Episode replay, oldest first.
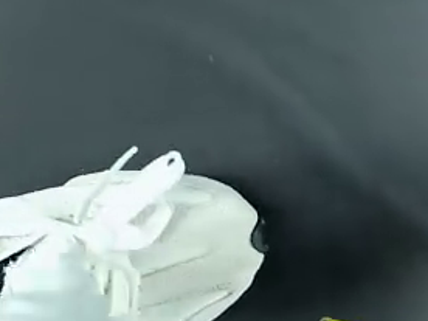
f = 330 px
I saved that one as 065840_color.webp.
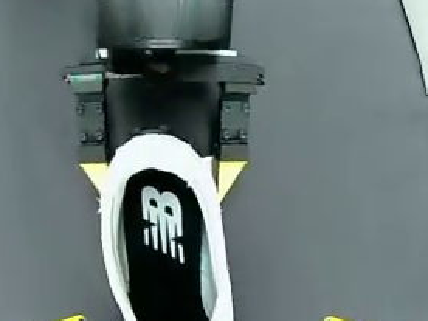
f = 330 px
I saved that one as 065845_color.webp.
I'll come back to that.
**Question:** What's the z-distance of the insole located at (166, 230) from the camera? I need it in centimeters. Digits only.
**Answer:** 23.5

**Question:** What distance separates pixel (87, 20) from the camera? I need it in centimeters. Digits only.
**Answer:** 27.4

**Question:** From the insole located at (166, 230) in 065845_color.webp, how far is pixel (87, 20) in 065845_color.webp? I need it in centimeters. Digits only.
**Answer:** 20.8

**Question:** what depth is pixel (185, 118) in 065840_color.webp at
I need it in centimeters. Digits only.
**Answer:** 21.5

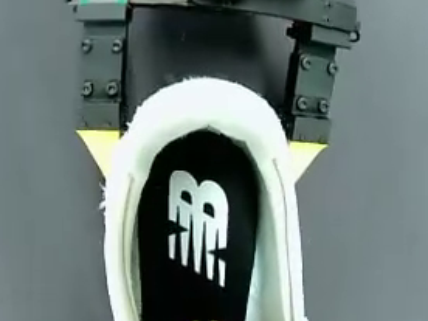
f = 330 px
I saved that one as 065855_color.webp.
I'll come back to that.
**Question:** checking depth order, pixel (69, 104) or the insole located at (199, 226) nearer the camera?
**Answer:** insole located at (199, 226)

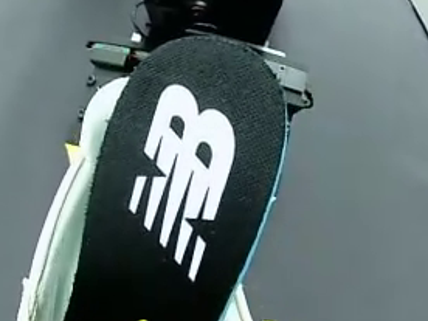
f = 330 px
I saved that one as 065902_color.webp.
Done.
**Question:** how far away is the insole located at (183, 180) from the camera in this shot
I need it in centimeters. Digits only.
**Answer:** 10.0

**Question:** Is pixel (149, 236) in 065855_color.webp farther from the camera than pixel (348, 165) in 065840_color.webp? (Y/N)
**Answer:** N

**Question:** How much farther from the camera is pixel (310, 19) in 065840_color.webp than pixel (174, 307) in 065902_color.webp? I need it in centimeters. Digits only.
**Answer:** 14.4

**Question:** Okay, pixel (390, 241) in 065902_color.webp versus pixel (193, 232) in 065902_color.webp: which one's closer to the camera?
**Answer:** pixel (193, 232) in 065902_color.webp

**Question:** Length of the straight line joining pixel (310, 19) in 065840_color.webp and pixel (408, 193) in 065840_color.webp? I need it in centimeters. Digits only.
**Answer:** 16.7

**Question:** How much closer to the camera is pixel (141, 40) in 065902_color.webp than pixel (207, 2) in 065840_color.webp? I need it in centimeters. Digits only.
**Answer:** 4.4

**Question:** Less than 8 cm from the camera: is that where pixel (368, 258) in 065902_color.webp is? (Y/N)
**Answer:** N

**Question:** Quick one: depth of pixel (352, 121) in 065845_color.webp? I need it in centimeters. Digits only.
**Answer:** 29.2

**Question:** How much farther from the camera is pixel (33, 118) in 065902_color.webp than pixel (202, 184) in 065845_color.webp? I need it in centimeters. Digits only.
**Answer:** 5.2

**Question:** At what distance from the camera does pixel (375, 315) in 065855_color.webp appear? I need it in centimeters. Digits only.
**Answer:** 20.5

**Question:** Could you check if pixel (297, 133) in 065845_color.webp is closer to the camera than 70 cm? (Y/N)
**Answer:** Y

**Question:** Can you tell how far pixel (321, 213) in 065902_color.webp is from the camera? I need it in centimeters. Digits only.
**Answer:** 21.7

